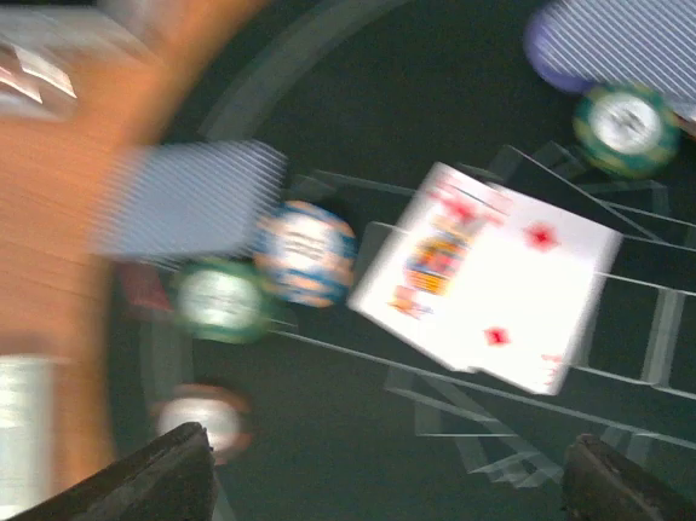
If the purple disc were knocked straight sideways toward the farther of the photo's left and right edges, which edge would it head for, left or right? left
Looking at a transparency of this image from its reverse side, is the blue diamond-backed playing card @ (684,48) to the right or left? left
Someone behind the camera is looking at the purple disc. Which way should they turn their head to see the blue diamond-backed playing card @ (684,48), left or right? right
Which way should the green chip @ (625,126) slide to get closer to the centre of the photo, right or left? left
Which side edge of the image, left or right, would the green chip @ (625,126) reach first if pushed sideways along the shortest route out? right
